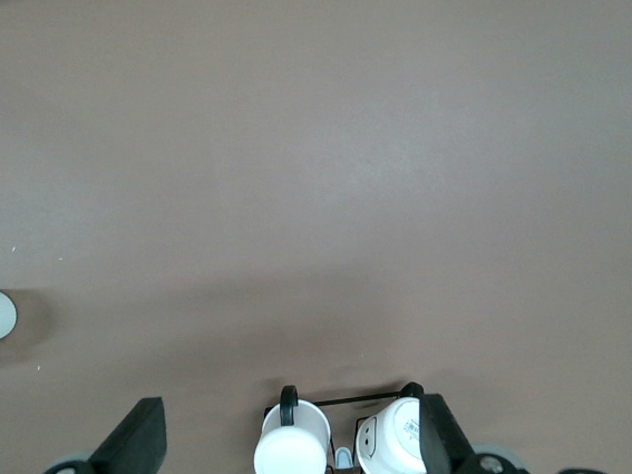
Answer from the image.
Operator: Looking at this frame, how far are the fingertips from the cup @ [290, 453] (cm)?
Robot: approximately 38.5 cm
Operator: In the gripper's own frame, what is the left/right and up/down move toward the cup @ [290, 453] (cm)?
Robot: left 2.3 cm, then down 22.0 cm
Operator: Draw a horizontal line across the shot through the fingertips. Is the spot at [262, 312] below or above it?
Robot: above
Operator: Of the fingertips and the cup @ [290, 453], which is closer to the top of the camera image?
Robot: the fingertips
